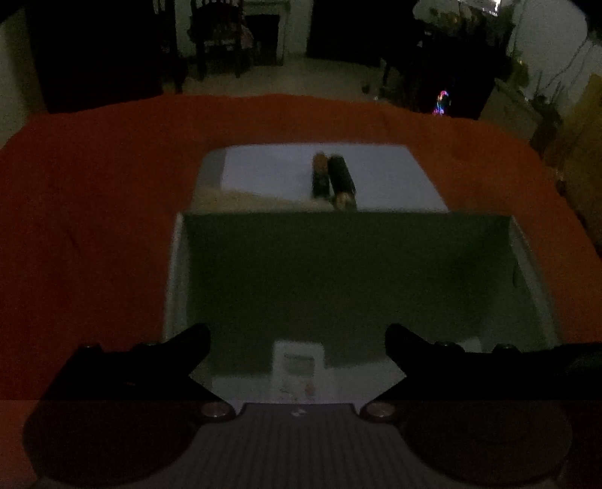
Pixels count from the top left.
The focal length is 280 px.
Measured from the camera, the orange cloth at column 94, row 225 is 0.36 m away.
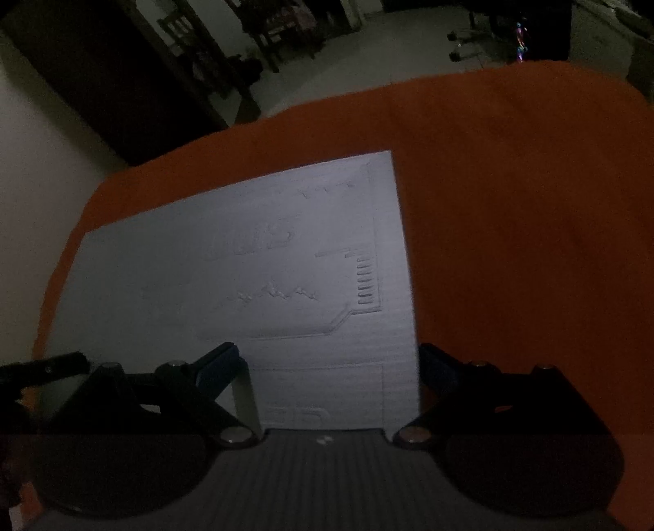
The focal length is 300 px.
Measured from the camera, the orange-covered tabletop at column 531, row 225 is 0.42 m away.
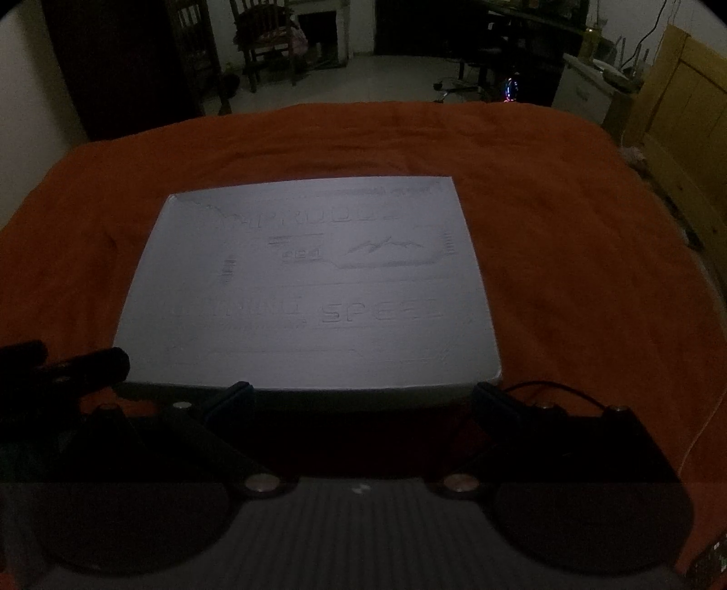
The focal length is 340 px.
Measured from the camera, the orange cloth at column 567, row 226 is 0.53 m away.
